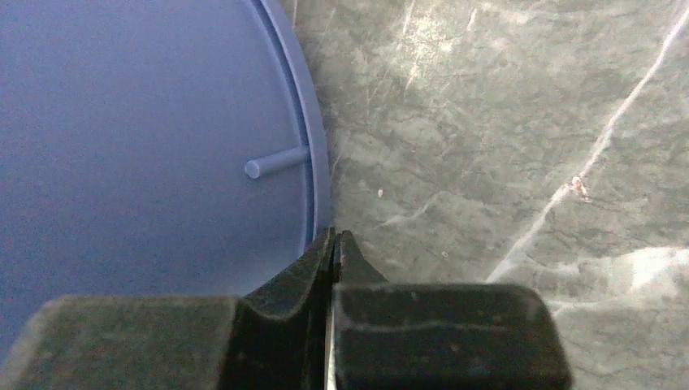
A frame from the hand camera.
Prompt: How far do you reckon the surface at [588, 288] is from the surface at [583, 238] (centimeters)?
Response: about 1.4 cm

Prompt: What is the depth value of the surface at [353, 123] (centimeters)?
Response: about 14.7 cm

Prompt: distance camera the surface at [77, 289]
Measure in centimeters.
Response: about 12.0 cm

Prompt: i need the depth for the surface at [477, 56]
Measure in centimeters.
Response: about 11.1 cm

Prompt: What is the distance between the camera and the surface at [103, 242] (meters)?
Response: about 0.123 m

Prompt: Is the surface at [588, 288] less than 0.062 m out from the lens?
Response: nope

